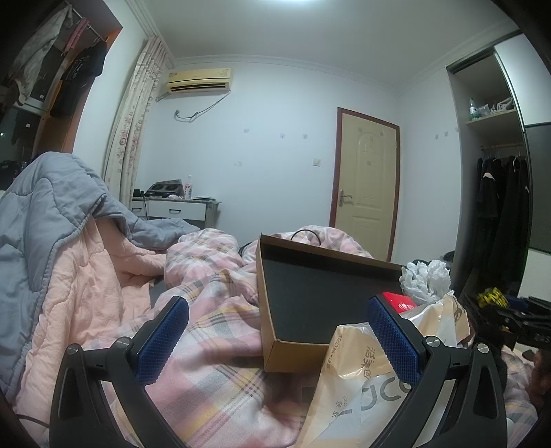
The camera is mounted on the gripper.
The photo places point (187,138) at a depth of 185.7 centimeters.
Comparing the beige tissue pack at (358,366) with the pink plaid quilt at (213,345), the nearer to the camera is the beige tissue pack.
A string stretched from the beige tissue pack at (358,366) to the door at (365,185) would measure 224.4 centimeters.
